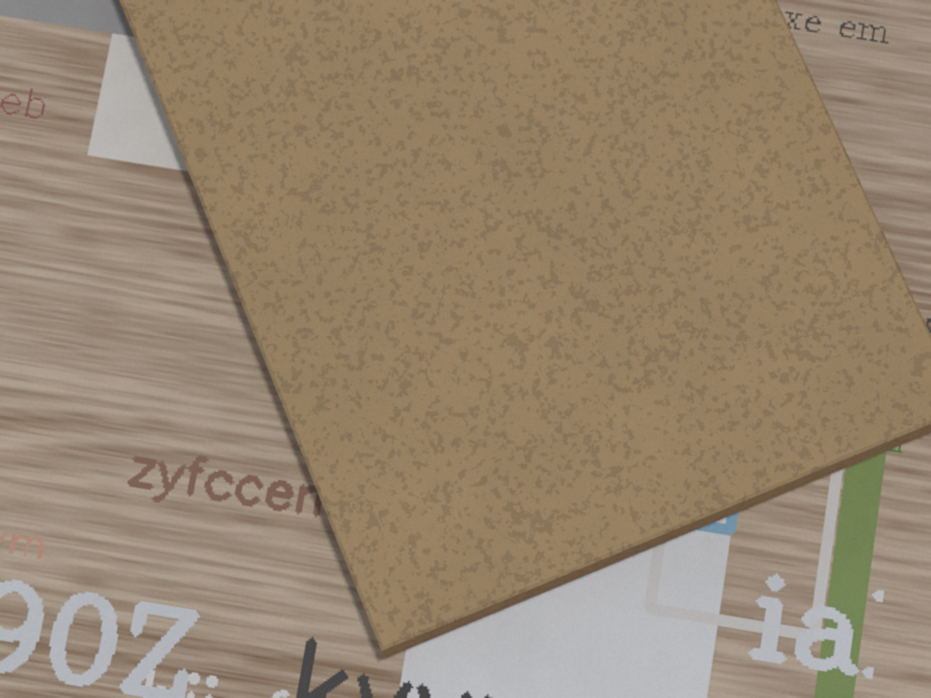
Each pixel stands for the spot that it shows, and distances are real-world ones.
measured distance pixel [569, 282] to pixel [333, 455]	69 millimetres
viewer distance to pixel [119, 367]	582 millimetres
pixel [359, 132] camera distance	565 millimetres
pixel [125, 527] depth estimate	575 millimetres
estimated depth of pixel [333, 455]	550 millimetres
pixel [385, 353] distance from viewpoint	555 millimetres
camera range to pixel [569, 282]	558 millimetres
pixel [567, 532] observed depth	546 millimetres
